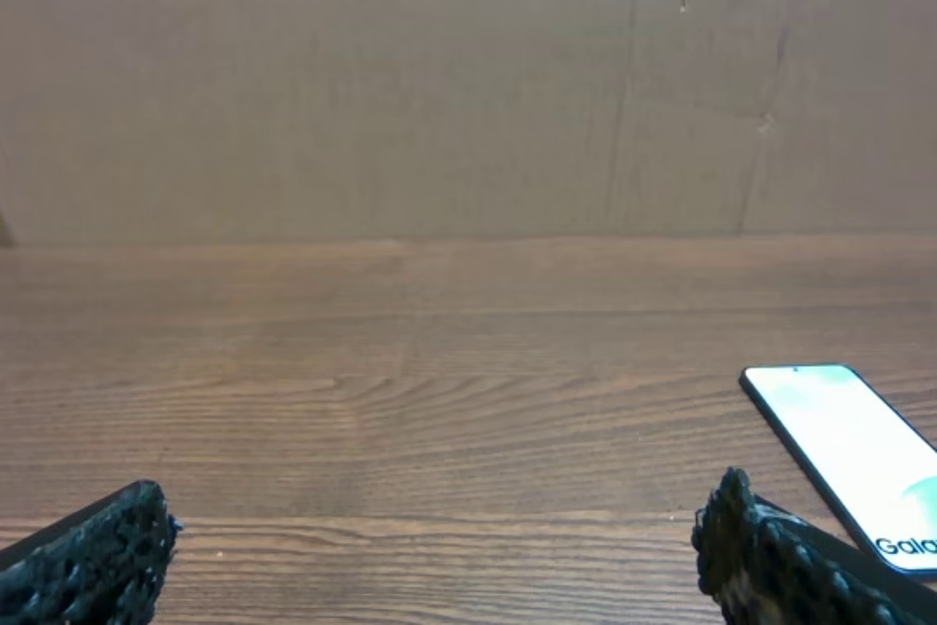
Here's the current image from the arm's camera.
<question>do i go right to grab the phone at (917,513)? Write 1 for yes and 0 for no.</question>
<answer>1</answer>
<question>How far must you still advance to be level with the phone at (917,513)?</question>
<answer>~5.4 inches.</answer>
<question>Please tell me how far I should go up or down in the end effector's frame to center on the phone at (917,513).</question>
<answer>Down 5.5 inches.</answer>
